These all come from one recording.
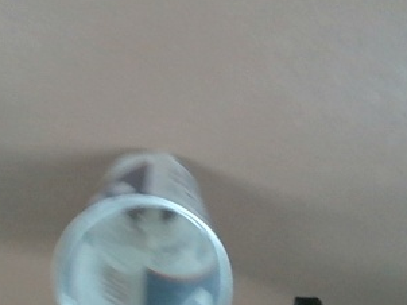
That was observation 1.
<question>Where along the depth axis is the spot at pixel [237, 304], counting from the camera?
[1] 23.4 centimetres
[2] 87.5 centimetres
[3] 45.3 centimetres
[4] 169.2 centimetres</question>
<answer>[3] 45.3 centimetres</answer>
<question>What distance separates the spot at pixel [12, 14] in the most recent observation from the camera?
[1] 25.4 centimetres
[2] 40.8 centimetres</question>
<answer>[2] 40.8 centimetres</answer>
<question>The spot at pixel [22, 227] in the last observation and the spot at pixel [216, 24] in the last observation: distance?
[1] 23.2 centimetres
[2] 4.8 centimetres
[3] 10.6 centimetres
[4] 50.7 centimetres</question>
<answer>[1] 23.2 centimetres</answer>
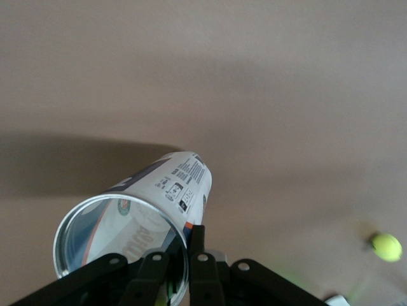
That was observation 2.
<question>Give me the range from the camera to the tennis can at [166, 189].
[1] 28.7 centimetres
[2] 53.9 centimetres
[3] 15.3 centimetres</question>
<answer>[3] 15.3 centimetres</answer>
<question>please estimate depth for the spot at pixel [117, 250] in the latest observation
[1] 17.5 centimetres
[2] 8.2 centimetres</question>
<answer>[1] 17.5 centimetres</answer>
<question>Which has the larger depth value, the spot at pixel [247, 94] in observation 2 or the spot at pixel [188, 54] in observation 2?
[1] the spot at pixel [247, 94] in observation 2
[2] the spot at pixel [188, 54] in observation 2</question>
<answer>[1] the spot at pixel [247, 94] in observation 2</answer>
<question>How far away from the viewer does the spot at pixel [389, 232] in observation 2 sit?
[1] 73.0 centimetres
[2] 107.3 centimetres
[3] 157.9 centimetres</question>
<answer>[1] 73.0 centimetres</answer>
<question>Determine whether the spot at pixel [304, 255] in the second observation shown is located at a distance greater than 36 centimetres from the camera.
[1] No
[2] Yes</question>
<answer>[2] Yes</answer>
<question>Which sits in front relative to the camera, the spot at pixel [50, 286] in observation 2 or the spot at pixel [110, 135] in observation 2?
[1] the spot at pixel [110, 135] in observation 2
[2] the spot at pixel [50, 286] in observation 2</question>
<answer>[2] the spot at pixel [50, 286] in observation 2</answer>
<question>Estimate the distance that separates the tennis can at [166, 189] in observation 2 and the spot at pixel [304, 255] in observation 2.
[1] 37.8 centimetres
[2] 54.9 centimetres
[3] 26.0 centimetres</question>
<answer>[2] 54.9 centimetres</answer>
